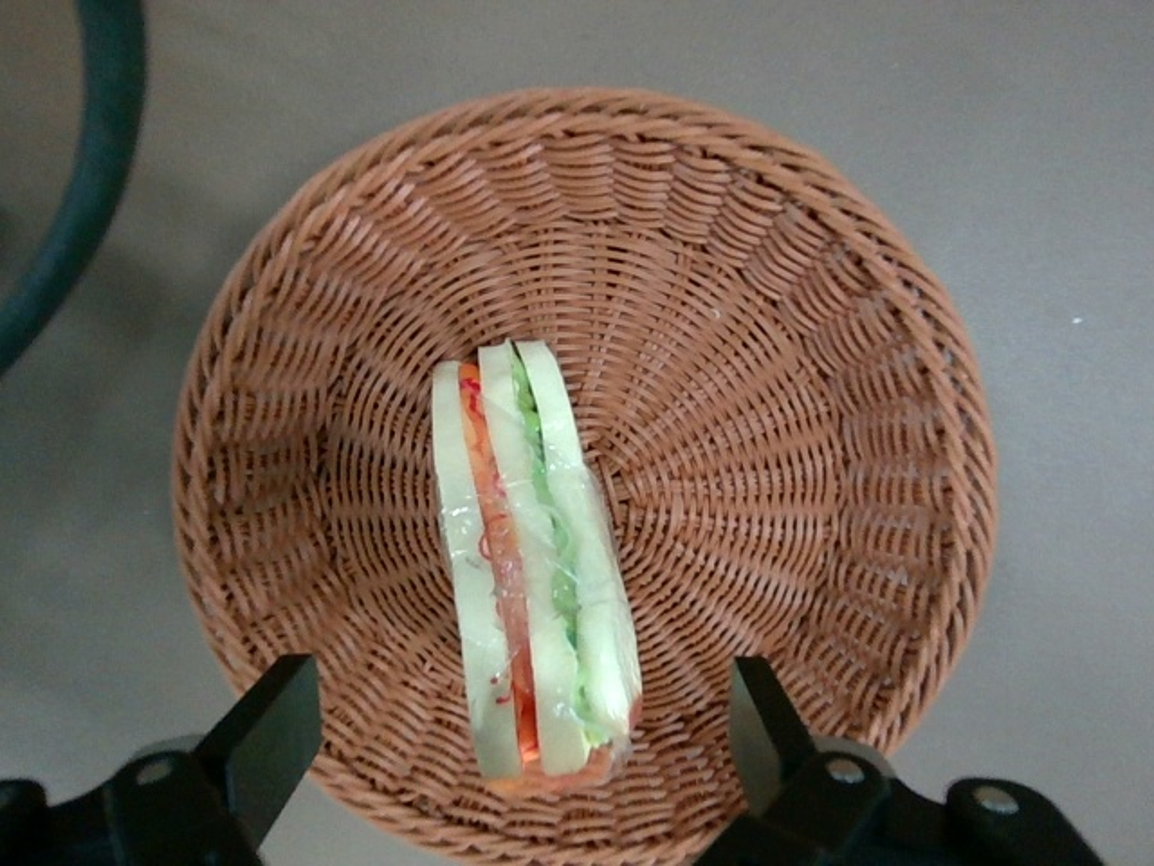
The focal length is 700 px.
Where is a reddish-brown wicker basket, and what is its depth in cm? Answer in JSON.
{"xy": [776, 453], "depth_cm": 28.0}
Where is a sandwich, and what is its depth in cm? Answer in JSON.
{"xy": [534, 561], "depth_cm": 21.3}
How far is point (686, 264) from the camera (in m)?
0.271
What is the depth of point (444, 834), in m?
0.273
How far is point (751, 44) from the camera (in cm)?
26.9
